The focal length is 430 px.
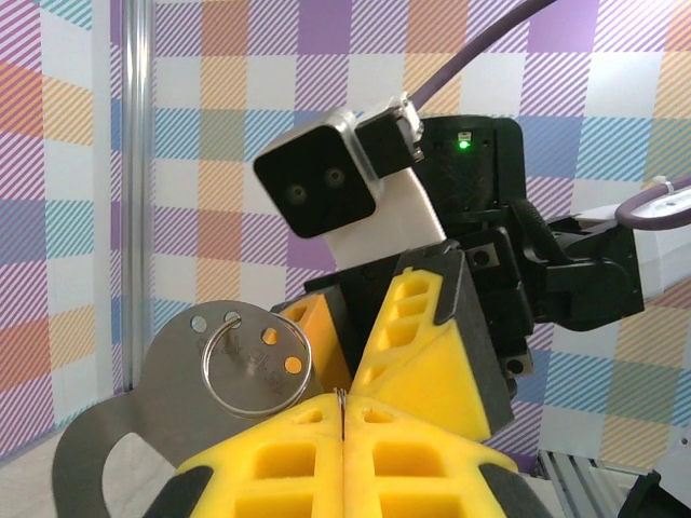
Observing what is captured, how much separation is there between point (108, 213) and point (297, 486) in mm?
800

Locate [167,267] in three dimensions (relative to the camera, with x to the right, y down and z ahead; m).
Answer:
(-0.324, 0.013, 0.799)

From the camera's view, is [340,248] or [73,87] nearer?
[340,248]

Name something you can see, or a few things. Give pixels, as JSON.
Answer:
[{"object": "keyring", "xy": [256, 360]}]

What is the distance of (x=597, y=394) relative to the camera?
0.643 metres

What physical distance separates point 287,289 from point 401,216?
592mm

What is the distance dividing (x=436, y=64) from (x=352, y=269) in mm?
574

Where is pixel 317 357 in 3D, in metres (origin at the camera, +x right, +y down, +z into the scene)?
(-0.007, 0.033, 0.143)

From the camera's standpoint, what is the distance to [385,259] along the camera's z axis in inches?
6.84

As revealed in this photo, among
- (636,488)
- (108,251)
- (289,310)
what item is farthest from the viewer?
(108,251)

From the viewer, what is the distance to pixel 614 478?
608 millimetres

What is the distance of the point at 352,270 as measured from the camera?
0.179 metres

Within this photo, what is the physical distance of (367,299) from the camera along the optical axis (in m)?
0.178

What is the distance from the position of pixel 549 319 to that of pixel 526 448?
0.550m

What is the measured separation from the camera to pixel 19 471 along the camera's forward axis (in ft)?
1.767

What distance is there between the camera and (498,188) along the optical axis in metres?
0.239

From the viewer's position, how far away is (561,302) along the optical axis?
233mm

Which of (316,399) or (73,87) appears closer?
(316,399)
